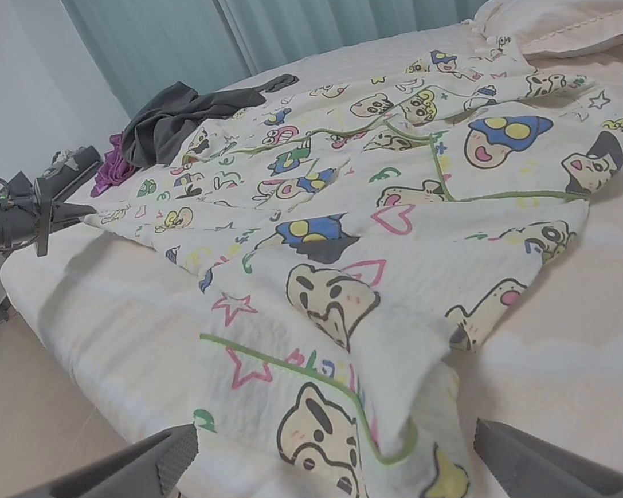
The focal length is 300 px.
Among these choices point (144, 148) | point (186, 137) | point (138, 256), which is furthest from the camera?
point (144, 148)

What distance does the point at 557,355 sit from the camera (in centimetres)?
8.8

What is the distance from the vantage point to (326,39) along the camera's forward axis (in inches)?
56.92

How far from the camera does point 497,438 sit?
64 mm

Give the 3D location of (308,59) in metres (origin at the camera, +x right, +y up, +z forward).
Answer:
(-0.020, 0.827, 1.190)

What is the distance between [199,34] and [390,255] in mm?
2221

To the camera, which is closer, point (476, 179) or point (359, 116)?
point (476, 179)

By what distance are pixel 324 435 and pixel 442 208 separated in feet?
0.420

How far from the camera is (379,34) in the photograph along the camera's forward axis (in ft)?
4.380

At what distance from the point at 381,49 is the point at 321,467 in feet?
3.245

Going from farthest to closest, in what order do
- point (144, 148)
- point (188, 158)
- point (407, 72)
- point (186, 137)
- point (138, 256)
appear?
point (144, 148) > point (186, 137) > point (188, 158) > point (407, 72) > point (138, 256)

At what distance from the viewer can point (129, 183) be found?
623 millimetres

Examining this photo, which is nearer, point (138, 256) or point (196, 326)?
point (196, 326)

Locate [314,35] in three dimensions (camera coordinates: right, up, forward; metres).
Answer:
(0.003, 1.171, 1.452)

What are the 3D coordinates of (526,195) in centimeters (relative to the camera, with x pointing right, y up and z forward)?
(12.2, 3.4, 14.5)

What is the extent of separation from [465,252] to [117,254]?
353 millimetres

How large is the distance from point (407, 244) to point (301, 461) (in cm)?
10.6

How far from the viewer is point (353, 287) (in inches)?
4.25

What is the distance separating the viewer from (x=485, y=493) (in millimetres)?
67

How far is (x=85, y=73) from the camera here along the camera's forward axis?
6.944 ft

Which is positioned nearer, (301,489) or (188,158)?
(301,489)

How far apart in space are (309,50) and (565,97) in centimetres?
164.2

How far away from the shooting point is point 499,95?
24.4cm
